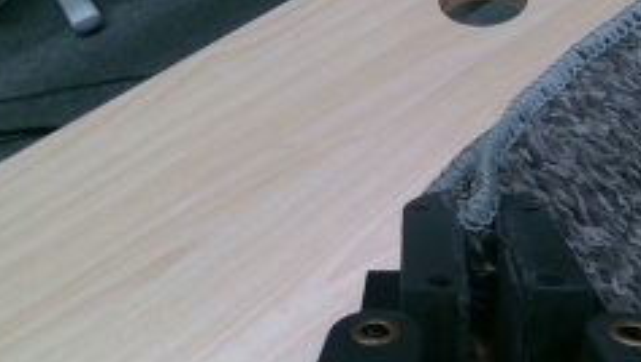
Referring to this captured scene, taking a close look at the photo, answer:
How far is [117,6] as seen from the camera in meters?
1.638

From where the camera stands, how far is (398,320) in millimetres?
72

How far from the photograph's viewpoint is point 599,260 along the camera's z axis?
95mm

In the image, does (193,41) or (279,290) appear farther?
(193,41)

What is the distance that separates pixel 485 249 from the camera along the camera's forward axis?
9.1 centimetres

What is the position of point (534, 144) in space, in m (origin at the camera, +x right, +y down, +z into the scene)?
(0.034, -0.006, 0.091)

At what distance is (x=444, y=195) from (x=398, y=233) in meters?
0.146

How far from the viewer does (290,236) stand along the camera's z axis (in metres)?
0.256

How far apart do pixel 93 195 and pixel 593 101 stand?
0.254 m

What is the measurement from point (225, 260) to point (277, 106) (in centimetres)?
9.0

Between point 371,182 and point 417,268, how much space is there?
18.4 centimetres

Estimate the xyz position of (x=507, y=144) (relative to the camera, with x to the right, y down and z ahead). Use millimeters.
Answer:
(30, -6, 91)

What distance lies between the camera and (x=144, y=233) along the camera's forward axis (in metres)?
0.275

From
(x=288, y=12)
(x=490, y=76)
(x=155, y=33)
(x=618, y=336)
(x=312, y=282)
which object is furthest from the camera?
(x=155, y=33)

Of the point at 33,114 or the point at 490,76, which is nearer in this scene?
the point at 490,76

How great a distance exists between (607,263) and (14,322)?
24.3cm

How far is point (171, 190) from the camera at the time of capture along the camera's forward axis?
287 millimetres

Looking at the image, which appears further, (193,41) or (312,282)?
(193,41)

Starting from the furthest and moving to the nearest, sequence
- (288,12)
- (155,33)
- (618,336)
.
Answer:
(155,33) > (288,12) > (618,336)

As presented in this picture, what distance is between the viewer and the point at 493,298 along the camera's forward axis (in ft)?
0.289

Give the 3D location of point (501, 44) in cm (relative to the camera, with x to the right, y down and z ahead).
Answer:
(9.5, -7.2, 30.2)

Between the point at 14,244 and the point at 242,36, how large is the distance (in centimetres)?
15.8

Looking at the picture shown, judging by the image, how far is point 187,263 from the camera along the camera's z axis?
0.259 metres
